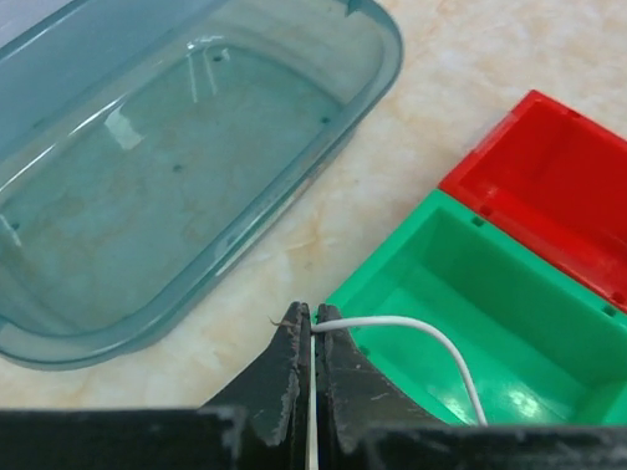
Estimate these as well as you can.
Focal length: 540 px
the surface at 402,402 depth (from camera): 8.1 centimetres
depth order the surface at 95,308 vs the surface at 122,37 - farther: the surface at 122,37
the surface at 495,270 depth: 33.7 centimetres
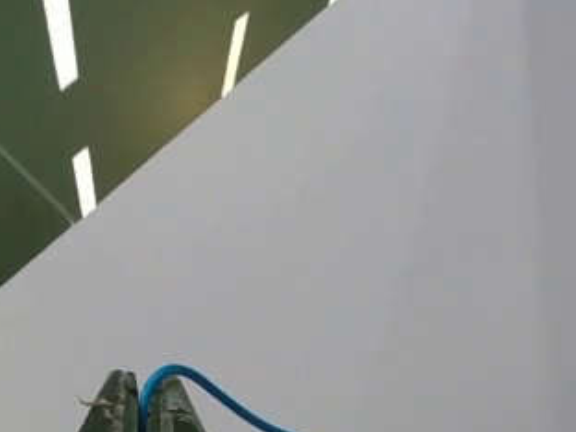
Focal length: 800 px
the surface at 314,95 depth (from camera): 87.5 centimetres
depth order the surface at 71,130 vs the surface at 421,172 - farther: the surface at 71,130
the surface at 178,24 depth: 283.5 centimetres
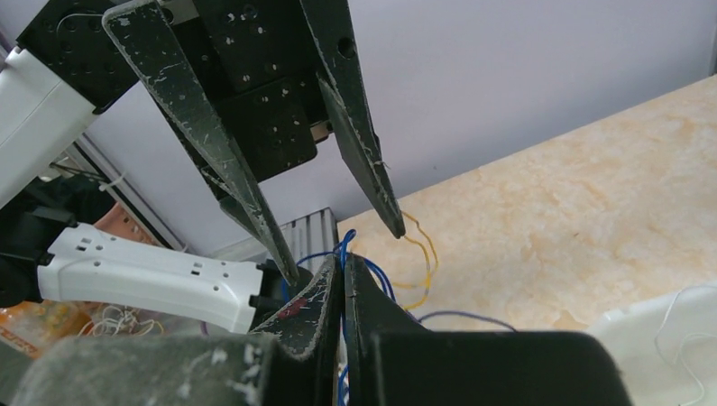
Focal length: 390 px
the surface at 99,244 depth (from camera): 37.3 centimetres
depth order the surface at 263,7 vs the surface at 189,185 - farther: the surface at 189,185
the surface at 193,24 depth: 16.5 centimetres
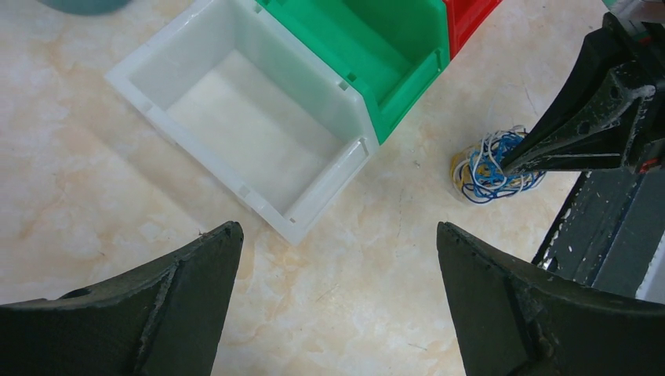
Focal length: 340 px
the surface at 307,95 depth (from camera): 30.4 centimetres
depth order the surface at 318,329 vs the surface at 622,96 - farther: the surface at 318,329
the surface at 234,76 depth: 32.5 centimetres
